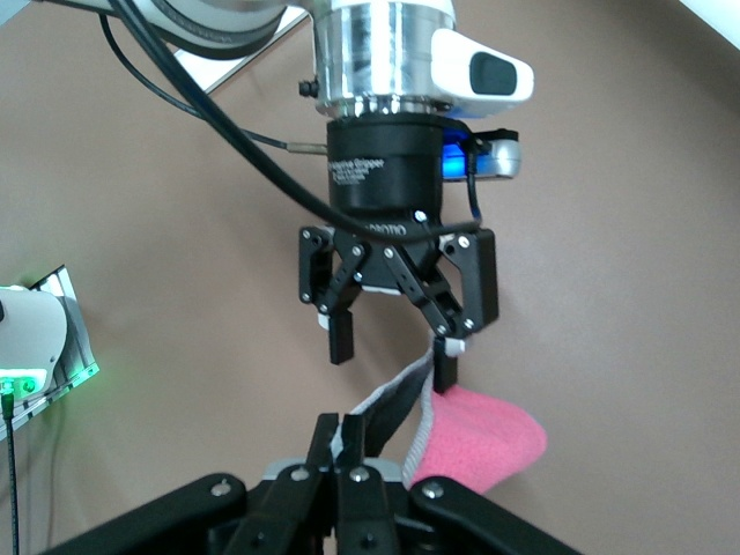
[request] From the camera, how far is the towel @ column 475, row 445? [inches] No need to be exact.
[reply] 12 inches
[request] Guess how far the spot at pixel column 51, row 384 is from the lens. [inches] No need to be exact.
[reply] 27 inches
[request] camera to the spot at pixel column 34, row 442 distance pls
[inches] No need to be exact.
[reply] 26 inches
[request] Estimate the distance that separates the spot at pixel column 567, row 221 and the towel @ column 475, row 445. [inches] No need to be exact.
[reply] 13 inches
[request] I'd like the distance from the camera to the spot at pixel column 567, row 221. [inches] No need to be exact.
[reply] 21 inches
